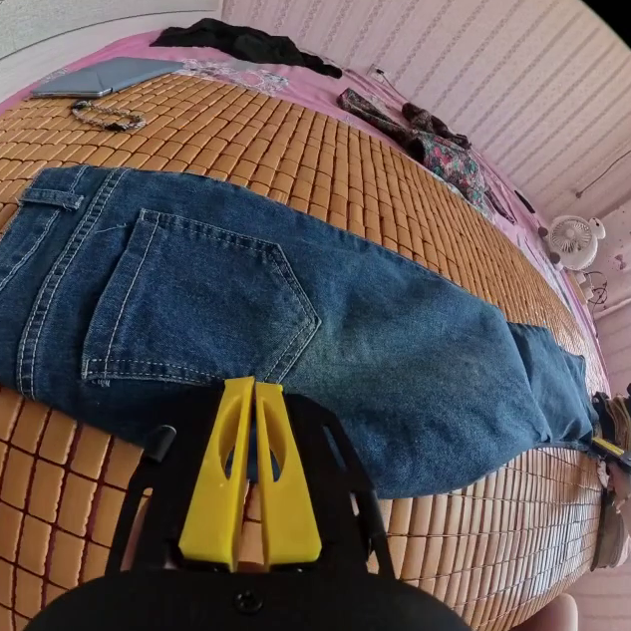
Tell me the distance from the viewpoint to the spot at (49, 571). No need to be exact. Approx. 7 cm
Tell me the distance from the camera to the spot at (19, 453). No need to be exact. Approx. 10 cm
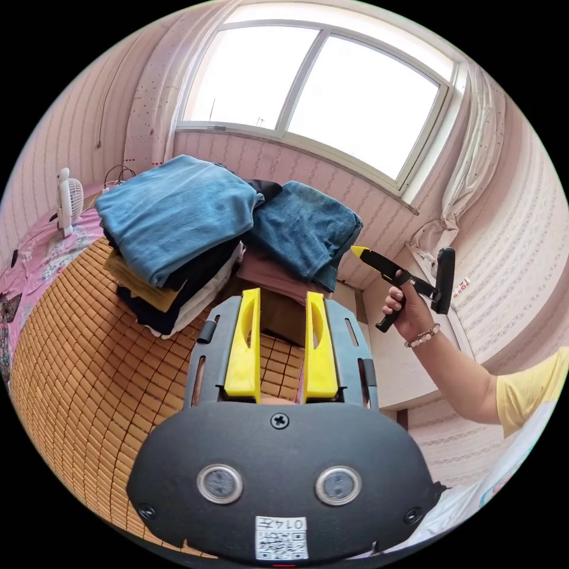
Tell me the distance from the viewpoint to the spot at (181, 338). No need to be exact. Approx. 28 cm
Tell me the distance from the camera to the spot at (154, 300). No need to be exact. Approx. 24 cm
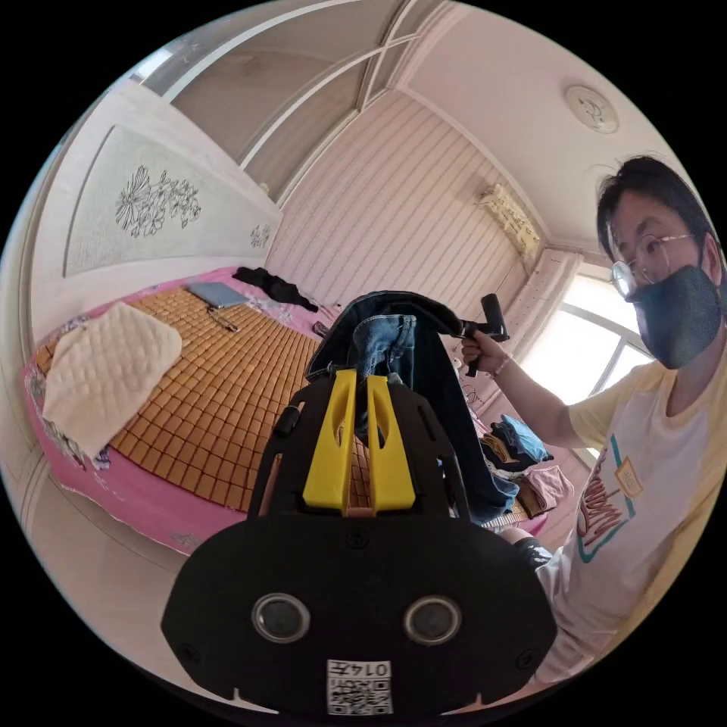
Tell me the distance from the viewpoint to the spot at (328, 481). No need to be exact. Approx. 7 cm
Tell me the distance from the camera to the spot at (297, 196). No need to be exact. Approx. 163 cm
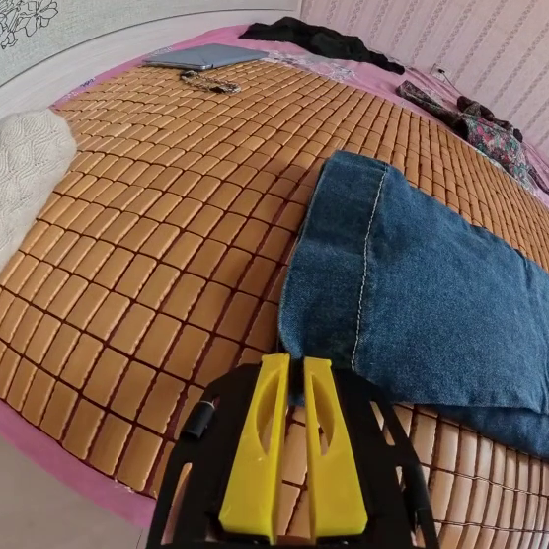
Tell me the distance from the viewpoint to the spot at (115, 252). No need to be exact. Approx. 25 cm
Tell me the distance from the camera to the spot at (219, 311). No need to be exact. Approx. 22 cm
